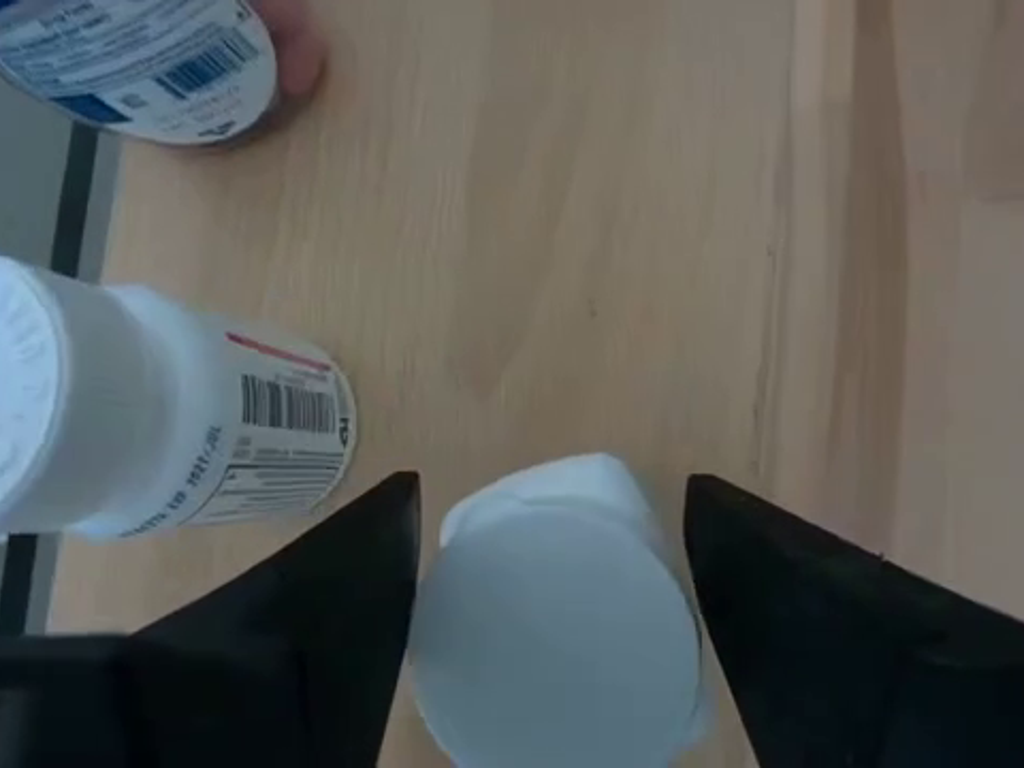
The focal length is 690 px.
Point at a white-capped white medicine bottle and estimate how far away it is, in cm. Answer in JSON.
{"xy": [73, 406], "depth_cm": 10.1}
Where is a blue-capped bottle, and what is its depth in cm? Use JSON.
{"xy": [158, 67], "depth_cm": 16.4}
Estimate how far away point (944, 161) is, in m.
0.30
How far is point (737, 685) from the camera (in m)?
0.09
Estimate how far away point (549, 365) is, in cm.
17.7
